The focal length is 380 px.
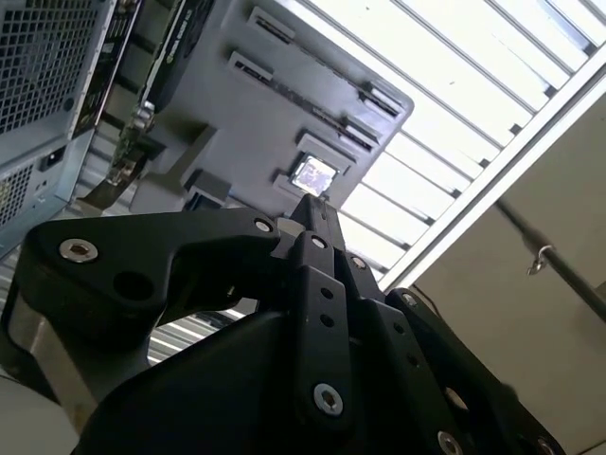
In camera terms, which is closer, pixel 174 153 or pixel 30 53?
pixel 30 53

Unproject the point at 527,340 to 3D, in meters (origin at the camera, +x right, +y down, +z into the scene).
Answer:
(0.999, 0.504, 1.642)

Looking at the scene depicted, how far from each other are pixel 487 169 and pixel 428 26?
0.149 meters

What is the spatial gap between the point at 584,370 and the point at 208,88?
214.6 centimetres

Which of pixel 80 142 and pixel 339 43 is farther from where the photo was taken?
pixel 80 142

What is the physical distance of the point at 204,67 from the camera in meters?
0.317

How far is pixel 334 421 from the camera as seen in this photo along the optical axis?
5.9 cm

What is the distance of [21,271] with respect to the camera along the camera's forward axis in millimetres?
68

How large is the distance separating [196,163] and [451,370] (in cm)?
25.8

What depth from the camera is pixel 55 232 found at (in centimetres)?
7.2

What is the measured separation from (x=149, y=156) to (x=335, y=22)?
0.652ft

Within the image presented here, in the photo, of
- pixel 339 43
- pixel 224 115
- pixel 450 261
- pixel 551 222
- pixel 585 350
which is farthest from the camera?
pixel 585 350

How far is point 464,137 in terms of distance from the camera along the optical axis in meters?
0.355

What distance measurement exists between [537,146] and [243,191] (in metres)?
0.287

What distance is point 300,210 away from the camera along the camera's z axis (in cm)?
15.5

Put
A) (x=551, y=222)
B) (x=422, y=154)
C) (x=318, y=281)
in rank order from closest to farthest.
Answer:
(x=318, y=281)
(x=422, y=154)
(x=551, y=222)

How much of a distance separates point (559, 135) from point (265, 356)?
1.264 ft

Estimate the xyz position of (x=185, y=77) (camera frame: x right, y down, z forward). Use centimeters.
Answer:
(-10.1, -12.9, 32.1)

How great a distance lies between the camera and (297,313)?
0.082m

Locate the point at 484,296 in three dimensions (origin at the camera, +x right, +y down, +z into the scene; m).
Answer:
(0.737, 0.281, 1.508)

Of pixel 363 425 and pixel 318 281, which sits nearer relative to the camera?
pixel 363 425

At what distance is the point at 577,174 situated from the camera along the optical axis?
45.52 inches

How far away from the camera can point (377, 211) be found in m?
0.398
